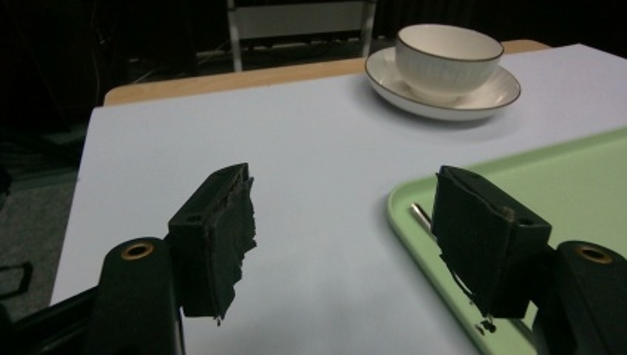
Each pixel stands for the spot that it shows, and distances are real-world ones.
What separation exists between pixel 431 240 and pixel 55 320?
0.707ft

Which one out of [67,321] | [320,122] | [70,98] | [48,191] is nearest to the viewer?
[67,321]

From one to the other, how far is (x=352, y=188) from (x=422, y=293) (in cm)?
10.2

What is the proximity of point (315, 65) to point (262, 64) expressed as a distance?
1.609m

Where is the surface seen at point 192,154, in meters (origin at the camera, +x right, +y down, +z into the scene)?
(-0.113, -0.022, 0.300)

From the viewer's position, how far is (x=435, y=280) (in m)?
0.199

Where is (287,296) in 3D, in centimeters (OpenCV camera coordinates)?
(-1.6, 7.3, 19.8)

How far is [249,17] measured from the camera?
5.245 ft

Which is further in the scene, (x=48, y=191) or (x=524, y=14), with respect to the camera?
(x=524, y=14)

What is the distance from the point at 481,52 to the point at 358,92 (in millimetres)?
147

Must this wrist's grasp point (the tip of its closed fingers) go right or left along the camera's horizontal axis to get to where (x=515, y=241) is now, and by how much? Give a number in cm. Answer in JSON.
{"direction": "right", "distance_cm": 3.5}

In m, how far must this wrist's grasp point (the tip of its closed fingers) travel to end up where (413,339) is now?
0.118

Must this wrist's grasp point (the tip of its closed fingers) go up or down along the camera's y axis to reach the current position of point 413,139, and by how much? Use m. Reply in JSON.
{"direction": "up", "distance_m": 0.047}

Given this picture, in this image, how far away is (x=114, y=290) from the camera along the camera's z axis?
0.057 m

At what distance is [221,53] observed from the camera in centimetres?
209.0

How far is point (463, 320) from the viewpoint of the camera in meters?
0.183

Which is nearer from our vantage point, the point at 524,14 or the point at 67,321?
the point at 67,321

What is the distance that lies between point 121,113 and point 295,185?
0.729 ft

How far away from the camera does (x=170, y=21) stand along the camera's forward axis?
1.464m

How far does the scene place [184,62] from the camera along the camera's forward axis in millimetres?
1563

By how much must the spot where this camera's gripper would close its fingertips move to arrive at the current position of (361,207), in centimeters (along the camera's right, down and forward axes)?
(2.9, 1.7, 14.4)

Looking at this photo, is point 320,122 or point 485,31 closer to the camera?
point 320,122

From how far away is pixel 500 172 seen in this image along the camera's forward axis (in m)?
0.291

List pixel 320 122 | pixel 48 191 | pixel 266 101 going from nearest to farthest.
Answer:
pixel 320 122, pixel 266 101, pixel 48 191

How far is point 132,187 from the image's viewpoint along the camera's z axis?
26.5 centimetres

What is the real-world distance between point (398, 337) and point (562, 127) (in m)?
0.335

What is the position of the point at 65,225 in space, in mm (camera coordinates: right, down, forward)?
(-810, 156, 1039)
